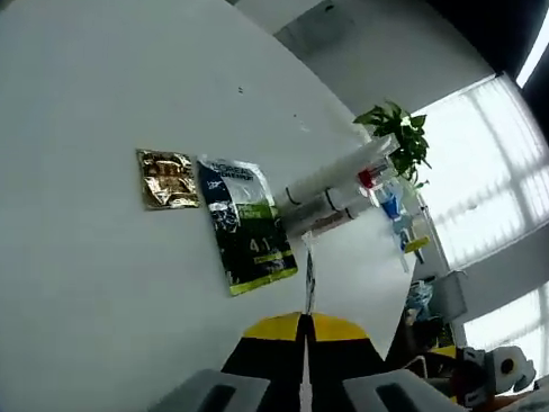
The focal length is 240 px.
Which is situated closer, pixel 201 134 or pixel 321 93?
pixel 201 134

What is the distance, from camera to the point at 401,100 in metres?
2.13

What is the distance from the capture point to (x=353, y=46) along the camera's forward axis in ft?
7.67

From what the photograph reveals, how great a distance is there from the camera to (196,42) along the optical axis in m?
0.35

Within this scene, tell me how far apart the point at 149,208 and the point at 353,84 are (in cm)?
281.4

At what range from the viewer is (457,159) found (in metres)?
1.86

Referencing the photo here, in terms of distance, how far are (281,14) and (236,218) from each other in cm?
276.5

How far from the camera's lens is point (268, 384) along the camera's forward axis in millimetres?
57

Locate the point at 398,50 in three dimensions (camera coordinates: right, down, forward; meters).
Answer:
(1.387, -1.839, 2.048)

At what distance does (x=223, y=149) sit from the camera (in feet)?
0.98

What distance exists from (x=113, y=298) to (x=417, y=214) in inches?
65.92

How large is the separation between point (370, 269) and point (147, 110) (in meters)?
0.54

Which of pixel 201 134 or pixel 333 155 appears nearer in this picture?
pixel 201 134

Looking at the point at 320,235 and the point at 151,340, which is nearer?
the point at 151,340

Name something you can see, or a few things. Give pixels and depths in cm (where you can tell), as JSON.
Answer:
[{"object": "green plant", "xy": [403, 134], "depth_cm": 92.7}, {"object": "white tube", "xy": [334, 177], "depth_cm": 27.4}, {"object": "small gold sachet", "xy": [168, 180], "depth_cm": 21.3}, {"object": "red collar", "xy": [367, 179], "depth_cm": 29.7}, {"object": "thin clear sachet", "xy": [308, 271]}, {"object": "white table", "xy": [56, 258]}]

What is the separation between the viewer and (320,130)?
68.7cm

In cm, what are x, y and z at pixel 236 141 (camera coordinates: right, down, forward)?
(-5.5, -9.2, 32.9)

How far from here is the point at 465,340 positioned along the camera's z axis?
171.7 centimetres
